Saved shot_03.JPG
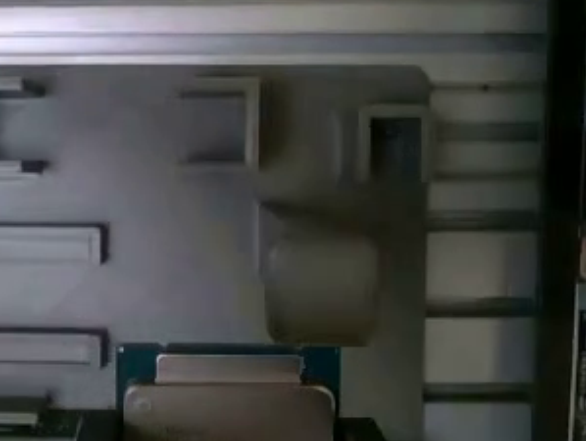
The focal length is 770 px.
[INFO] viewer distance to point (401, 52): 14 in
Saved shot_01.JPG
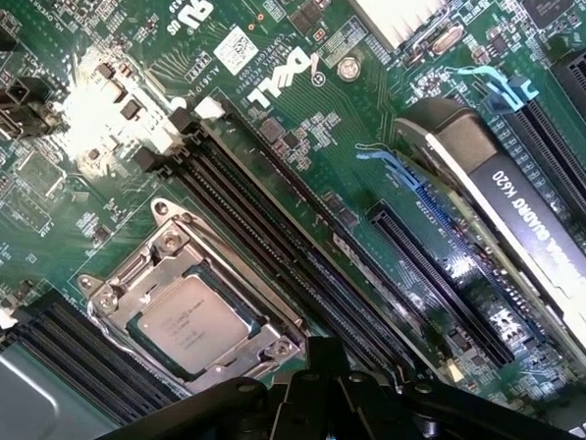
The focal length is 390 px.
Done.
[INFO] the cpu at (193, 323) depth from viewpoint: 7 in
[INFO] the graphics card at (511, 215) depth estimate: 3 in
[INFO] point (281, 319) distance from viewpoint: 7 in
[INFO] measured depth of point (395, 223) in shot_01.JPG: 6 in
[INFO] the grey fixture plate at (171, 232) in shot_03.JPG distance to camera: 13 in
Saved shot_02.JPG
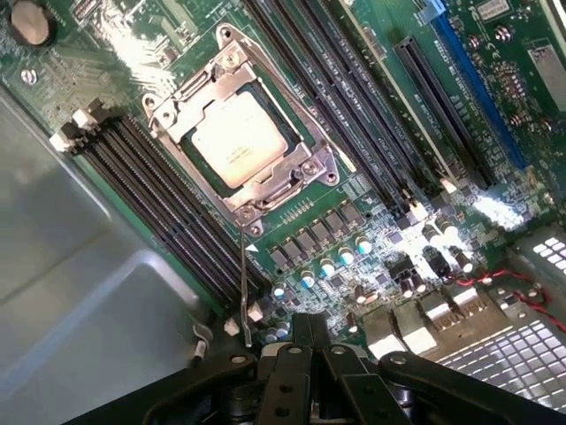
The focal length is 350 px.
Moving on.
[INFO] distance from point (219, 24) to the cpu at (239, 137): 2 in
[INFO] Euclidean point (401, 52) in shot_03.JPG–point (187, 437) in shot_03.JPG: 9 in
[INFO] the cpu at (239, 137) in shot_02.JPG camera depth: 7 in
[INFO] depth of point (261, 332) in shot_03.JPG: 14 in
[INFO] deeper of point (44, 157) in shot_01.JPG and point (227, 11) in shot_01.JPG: point (44, 157) in shot_01.JPG
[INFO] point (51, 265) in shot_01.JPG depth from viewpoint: 7 in
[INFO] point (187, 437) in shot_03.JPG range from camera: 6 in
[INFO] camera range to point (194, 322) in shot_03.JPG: 13 in
